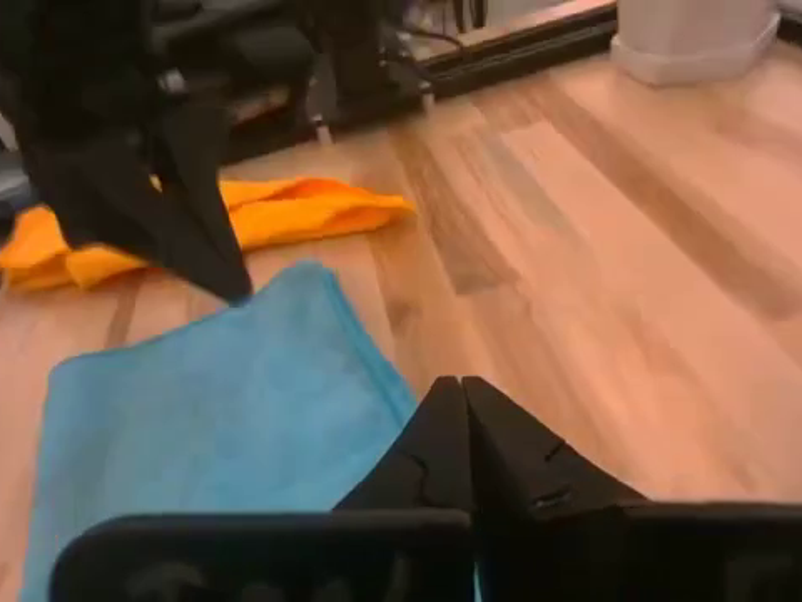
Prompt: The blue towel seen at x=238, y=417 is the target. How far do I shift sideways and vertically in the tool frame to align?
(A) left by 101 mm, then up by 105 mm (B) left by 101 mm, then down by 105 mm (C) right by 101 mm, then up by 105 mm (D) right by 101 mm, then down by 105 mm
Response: (B) left by 101 mm, then down by 105 mm

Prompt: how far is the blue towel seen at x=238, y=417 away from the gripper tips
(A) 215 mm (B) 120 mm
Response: (A) 215 mm

